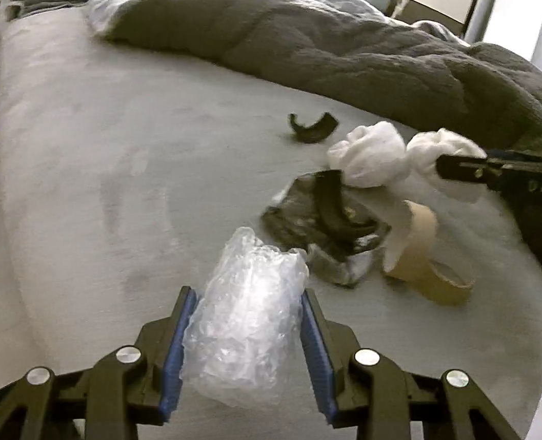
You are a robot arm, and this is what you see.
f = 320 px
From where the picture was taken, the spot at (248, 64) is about 37.1 centimeters away.
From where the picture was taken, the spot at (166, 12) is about 34.3 centimeters away.
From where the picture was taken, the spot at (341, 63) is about 35.8 centimeters away.
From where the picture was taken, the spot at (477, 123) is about 31.4 centimeters away.
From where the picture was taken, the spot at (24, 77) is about 31.7 centimeters away.
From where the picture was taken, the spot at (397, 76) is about 33.4 centimeters away.
